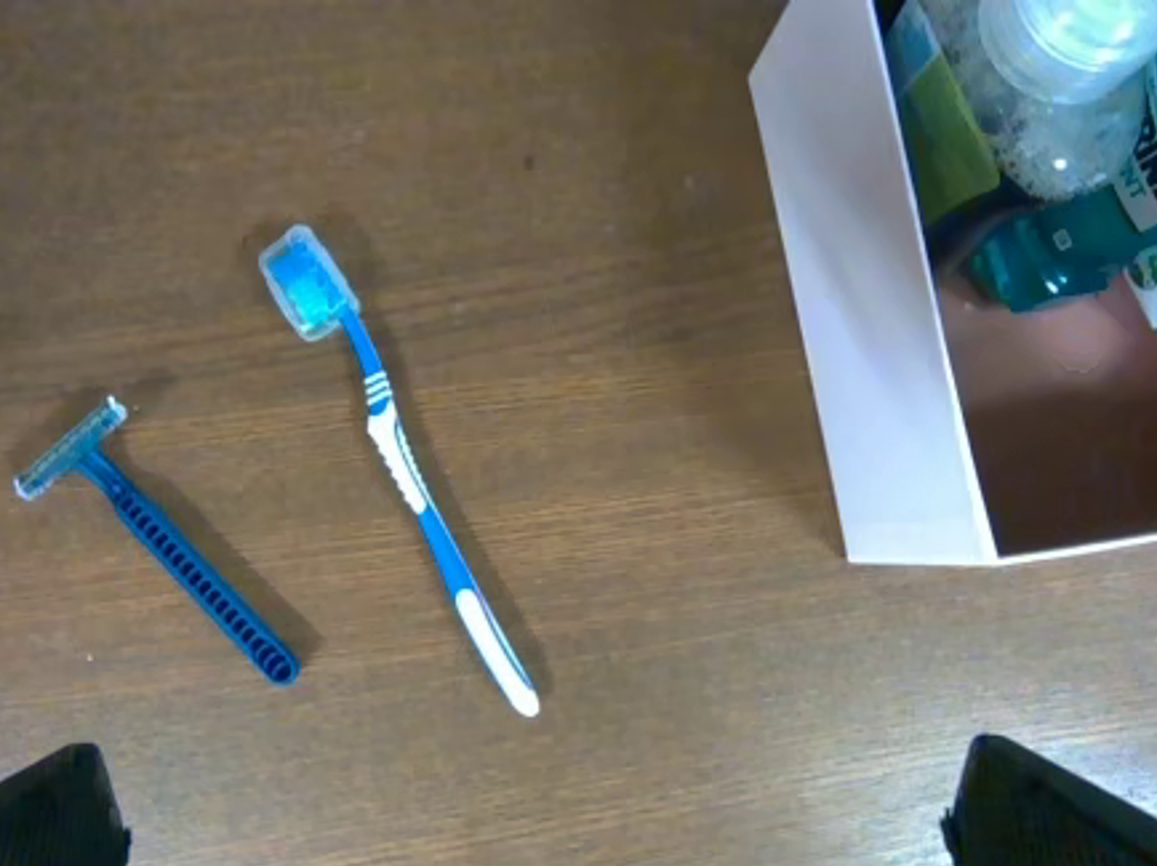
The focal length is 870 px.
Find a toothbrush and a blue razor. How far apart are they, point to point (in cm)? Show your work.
Toothbrush: pixel (307, 281), depth ≈ 30.2 cm
Blue razor: pixel (75, 454), depth ≈ 29.4 cm
Difference across the image ≈ 9.8 cm
Depth difference = 30.2 - 29.4 = 0.8 cm
Total distance = sqrt(difference across the image^2 + depth difference^2) = sqrt(9.8^2 + 0.8^2) = 9.8 cm
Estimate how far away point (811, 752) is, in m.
0.311
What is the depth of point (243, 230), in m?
0.316
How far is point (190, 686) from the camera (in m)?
0.300
